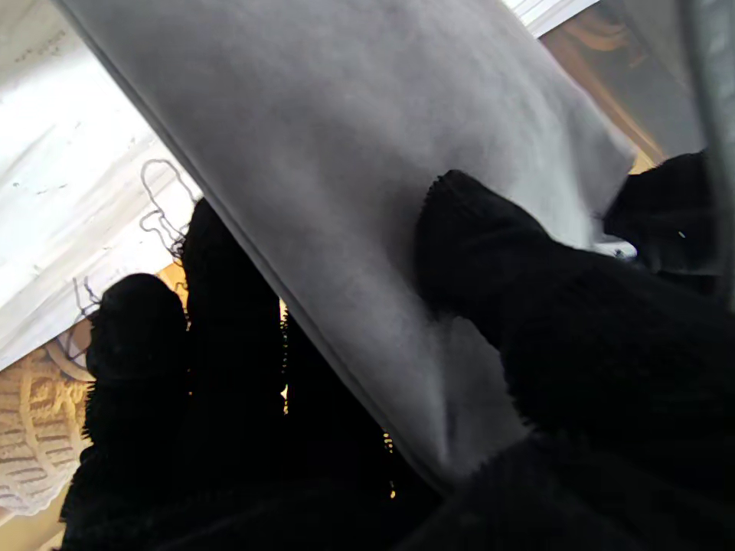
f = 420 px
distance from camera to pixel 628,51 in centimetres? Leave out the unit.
82.8
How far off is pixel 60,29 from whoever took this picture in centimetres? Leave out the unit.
12.7
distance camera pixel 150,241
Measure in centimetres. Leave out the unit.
37.3
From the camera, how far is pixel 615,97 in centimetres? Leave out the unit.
78.6
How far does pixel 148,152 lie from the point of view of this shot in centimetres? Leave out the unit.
23.1
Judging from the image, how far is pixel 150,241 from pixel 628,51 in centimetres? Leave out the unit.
91.5
